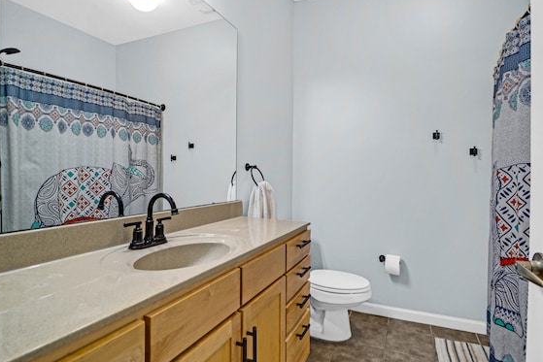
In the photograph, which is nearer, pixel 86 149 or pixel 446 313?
pixel 86 149

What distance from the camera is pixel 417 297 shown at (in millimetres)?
2184

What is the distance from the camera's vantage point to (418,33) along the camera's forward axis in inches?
85.3

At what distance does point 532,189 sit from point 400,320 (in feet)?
6.26

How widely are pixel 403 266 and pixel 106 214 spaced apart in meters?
2.08

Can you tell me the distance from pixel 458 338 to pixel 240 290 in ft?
6.12

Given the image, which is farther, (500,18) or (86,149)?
(500,18)

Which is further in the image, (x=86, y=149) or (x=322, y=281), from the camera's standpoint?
(x=322, y=281)

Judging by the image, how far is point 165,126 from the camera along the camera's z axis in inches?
56.0

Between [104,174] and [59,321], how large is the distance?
28.1 inches

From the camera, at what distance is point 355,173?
239 centimetres

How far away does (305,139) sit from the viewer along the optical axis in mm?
2604

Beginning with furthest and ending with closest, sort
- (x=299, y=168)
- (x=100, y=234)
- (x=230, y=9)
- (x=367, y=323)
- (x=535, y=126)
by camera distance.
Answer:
(x=299, y=168)
(x=367, y=323)
(x=230, y=9)
(x=100, y=234)
(x=535, y=126)

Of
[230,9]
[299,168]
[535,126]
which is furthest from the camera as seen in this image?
[299,168]

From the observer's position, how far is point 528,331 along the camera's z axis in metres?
0.70

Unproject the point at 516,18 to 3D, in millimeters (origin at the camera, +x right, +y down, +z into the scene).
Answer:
(1697, -1123, 1887)

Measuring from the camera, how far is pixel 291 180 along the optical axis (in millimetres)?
2653

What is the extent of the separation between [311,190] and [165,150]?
1.46 m

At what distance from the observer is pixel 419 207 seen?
2.17 m

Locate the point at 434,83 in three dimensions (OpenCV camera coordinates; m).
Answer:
(1.25, -0.74, 2.11)

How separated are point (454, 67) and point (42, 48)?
2399 millimetres

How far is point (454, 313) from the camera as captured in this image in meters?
2.08

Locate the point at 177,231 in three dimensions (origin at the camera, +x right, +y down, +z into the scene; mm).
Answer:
(-453, 245, 1411)
